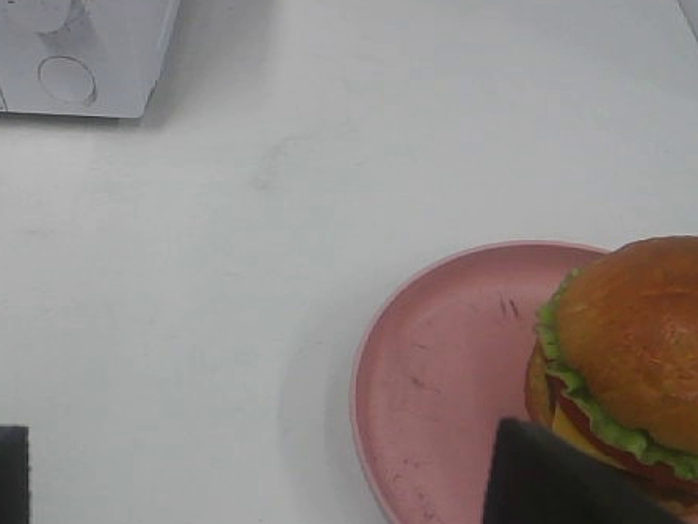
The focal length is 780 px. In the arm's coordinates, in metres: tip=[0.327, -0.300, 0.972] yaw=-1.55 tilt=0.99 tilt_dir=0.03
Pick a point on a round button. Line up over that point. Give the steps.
Round button: pixel (65, 77)
Spot straight below the gripper: below the picture
Offset right in the picture ≈ -0.119 m
Offset up in the picture ≈ 0.349 m
Picture right, in the arm's axes = (cos(yaw), sin(yaw)) = (cos(-1.55), sin(-1.55)) = (0.021, -1.000)
Picture up, in the arm's axes = (-sin(yaw), cos(yaw)) = (1.000, 0.021)
Move = offset right * picture right + offset up * picture up = -0.119 * (0.021, -1.000) + 0.349 * (1.000, 0.021) = (0.347, 0.126) m
Target = tip + move = (0.327, -0.300) + (0.347, 0.126) = (0.674, -0.174) m
Distance to move = sqrt(0.347^2 + 0.126^2) = 0.369 m
Lined up before moving (within 0.02 m)? 0.369 >= 0.02, so no
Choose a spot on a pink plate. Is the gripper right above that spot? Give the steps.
Pink plate: pixel (438, 375)
Spot straight below the gripper: below the picture
Offset right in the picture ≈ 0.094 m
Offset up in the picture ≈ 0.146 m
Picture right, in the arm's axes = (cos(yaw), sin(yaw)) = (cos(-1.55), sin(-1.55)) = (0.021, -1.000)
Picture up, in the arm's axes = (-sin(yaw), cos(yaw)) = (1.000, 0.021)
Move = offset right * picture right + offset up * picture up = 0.094 * (0.021, -1.000) + 0.146 * (1.000, 0.021) = (0.148, -0.091) m
Target = tip + move = (0.327, -0.300) + (0.148, -0.091) = (0.475, -0.391) m
Distance to move = sqrt(0.148^2 + (-0.091)^2) = 0.174 m
Lined up (within 0.02 m)? 0.174 >= 0.02, so no
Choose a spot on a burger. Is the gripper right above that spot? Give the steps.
Burger: pixel (643, 367)
Spot straight below the gripper: below the picture
Offset right in the picture ≈ 0.153 m
Offset up in the picture ≈ 0.105 m
Picture right, in the arm's axes = (cos(yaw), sin(yaw)) = (cos(-1.55), sin(-1.55)) = (0.021, -1.000)
Picture up, in the arm's axes = (-sin(yaw), cos(yaw)) = (1.000, 0.021)
Move = offset right * picture right + offset up * picture up = 0.153 * (0.021, -1.000) + 0.105 * (1.000, 0.021) = (0.108, -0.151) m
Target = tip + move = (0.327, -0.300) + (0.108, -0.151) = (0.435, -0.451) m
Distance to move = sqrt(0.108^2 + (-0.151)^2) = 0.186 m
Lined up (within 0.02 m)? 0.186 >= 0.02, so no
